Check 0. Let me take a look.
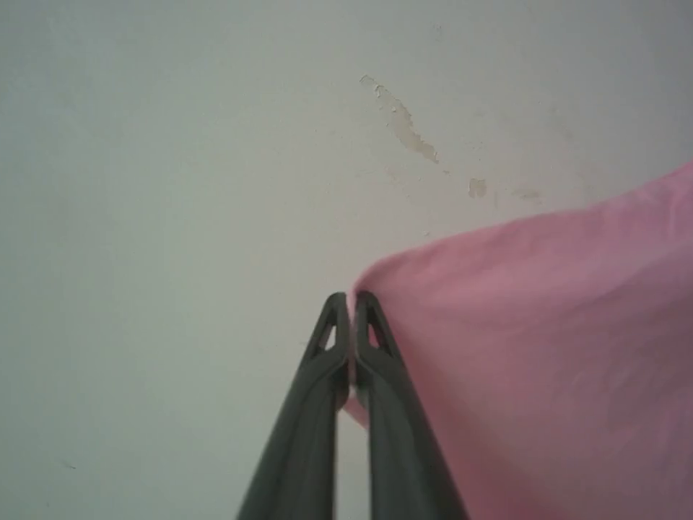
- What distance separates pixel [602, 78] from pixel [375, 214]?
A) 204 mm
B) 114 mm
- A)
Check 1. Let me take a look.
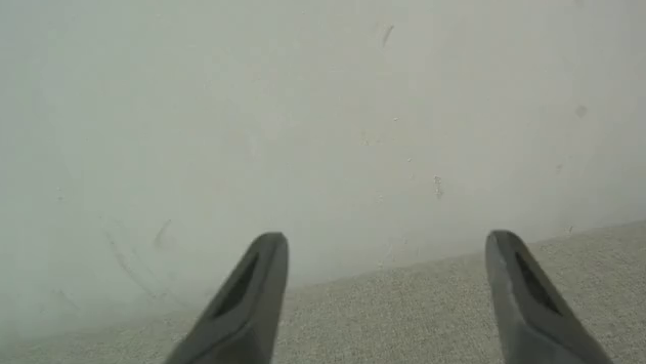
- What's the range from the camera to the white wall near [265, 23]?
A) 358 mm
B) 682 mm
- A)
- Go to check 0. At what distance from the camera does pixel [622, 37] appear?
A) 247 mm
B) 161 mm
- A)
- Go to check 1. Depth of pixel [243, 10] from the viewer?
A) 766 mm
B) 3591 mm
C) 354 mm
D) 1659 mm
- C)
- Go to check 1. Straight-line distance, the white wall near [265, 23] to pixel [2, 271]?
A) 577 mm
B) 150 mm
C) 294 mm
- C)
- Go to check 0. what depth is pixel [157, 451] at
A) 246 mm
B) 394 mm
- A)
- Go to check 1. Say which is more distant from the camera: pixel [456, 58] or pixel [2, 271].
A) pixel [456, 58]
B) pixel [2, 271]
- B)
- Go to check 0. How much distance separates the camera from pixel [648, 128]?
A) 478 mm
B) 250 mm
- B)
